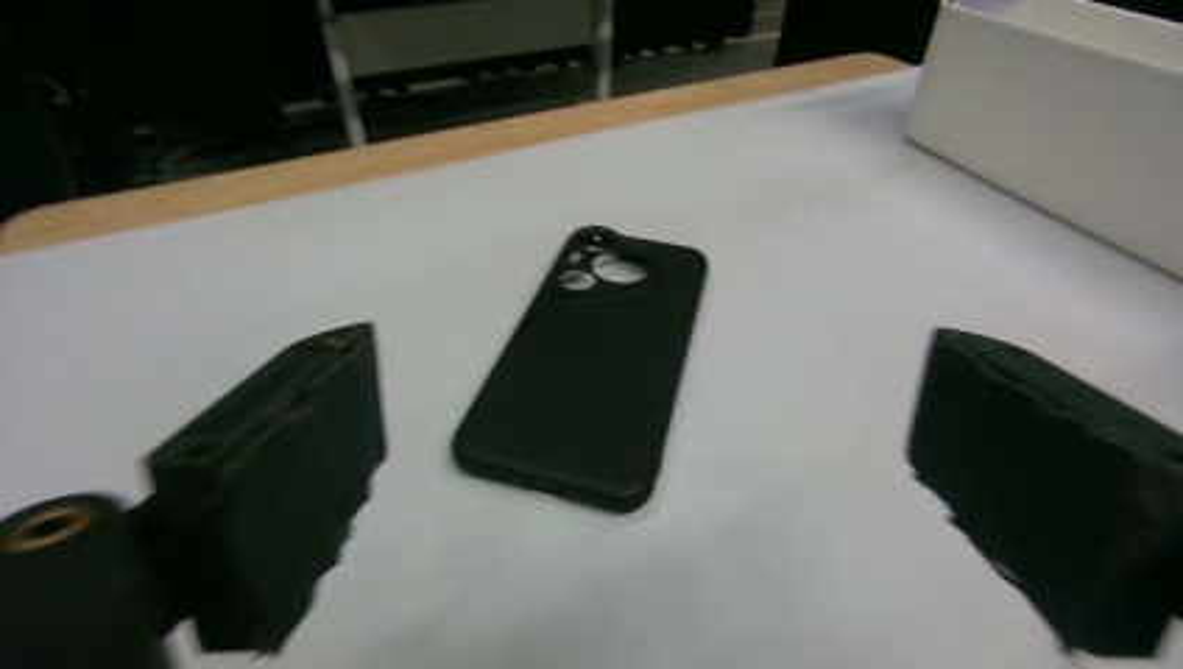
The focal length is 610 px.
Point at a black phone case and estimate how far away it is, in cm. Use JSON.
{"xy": [564, 425], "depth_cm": 23.2}
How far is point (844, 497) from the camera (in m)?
0.223
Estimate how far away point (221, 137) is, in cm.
163.3
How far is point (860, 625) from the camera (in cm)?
18.9
